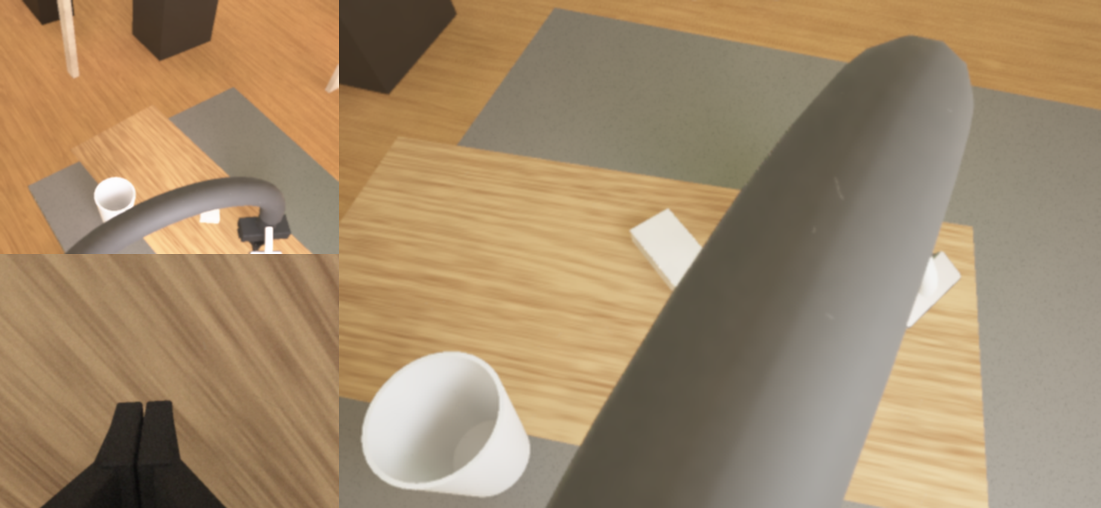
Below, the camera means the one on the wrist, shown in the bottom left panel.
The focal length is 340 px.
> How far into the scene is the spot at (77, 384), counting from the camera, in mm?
Maybe 123mm.
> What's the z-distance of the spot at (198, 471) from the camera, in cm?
About 13.9cm from the camera.
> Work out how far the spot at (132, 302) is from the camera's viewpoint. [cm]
10.7cm or so.
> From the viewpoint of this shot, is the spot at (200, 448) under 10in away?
Yep
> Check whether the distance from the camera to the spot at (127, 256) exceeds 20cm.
Nope
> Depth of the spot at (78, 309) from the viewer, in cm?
Somewhere near 11.0cm.
